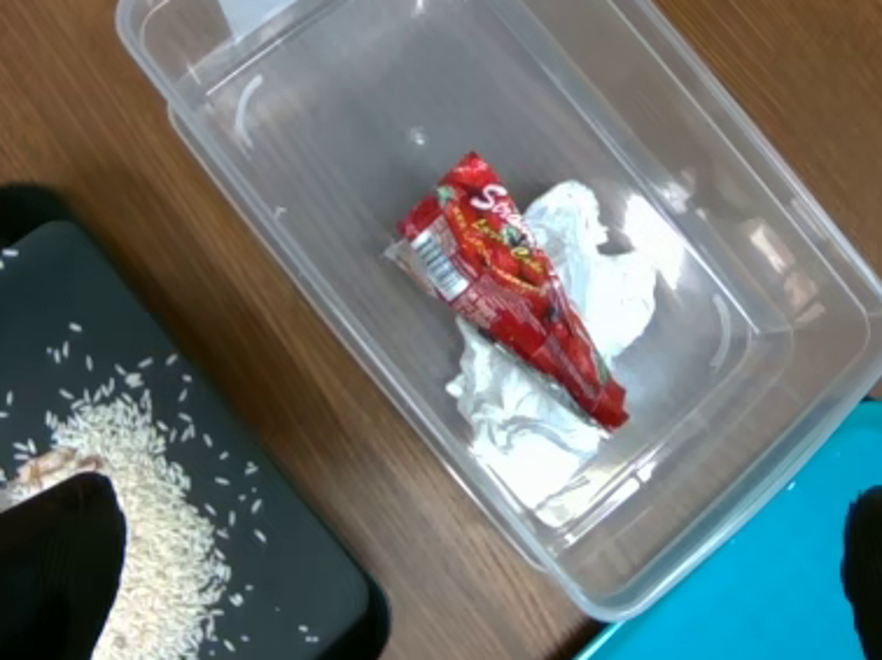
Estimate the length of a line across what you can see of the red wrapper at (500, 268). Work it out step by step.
True size ≈ 12.3 cm
Opposite edges: (429, 197), (624, 392)
Size in pixels = √((624 - 429)² + (392 - 197)²) = 276 px
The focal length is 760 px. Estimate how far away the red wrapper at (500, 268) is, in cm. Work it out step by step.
Depth = focal length · true size / size in pixels = 760 · 12.3 / 276 = 33.9 cm
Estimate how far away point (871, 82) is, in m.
0.46
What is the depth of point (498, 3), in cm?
42.1
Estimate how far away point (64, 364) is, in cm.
36.4
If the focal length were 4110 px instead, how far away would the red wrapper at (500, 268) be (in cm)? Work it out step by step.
Depth = focal length · true size / size in pixels = 4110 · 12.3 / 276 = 183.2 cm
